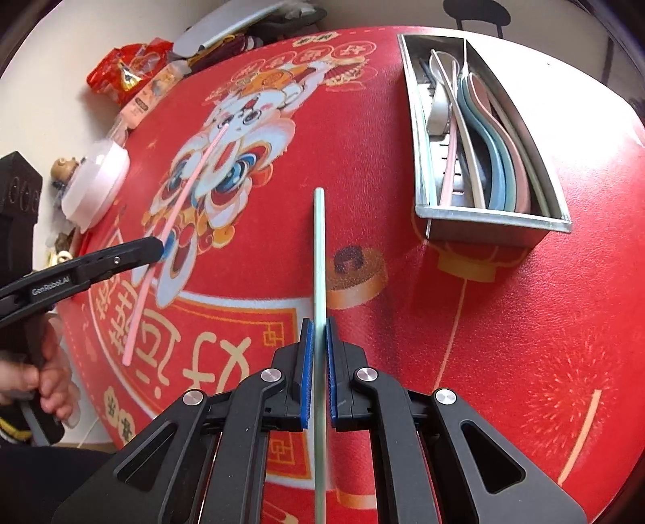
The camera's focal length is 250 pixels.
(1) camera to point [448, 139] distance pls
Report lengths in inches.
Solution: ~6.6 inches.
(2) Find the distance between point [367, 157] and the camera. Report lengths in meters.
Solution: ~0.187 meters.
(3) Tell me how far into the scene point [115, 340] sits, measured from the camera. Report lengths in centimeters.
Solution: ~22.8 centimeters.
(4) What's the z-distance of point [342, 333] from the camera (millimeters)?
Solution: ~148 millimeters.
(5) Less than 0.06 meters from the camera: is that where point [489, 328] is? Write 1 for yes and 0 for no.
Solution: 0
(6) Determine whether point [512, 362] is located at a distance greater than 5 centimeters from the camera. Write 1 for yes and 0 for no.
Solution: 1
